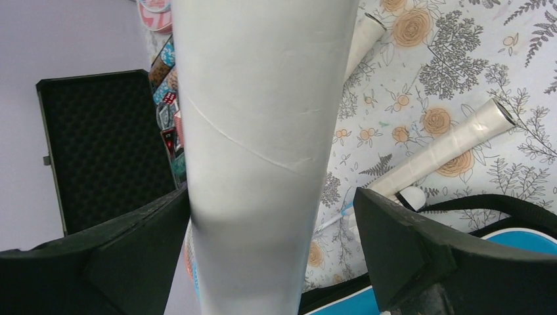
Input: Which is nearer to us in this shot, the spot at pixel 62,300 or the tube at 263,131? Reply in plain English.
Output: Looking at the spot at pixel 62,300 and the tube at 263,131, what sits nearer the lens is the spot at pixel 62,300.
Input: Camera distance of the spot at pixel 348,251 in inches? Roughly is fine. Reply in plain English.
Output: The spot at pixel 348,251 has a depth from the camera of 15 inches.
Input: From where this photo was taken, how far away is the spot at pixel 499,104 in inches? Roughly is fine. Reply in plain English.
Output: From the viewpoint of this photo, the spot at pixel 499,104 is 10 inches away.
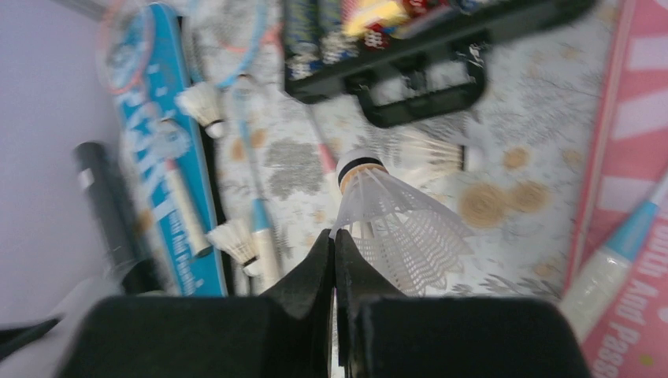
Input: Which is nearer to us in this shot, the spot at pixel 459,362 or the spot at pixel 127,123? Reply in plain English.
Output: Looking at the spot at pixel 459,362 and the spot at pixel 127,123, what sits nearer the lens is the spot at pixel 459,362.
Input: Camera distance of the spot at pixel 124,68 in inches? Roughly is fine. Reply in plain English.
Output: The spot at pixel 124,68 has a depth from the camera of 29 inches.
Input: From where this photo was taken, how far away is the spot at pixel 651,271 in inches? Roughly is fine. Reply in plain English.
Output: From the viewpoint of this photo, the spot at pixel 651,271 is 10 inches away.
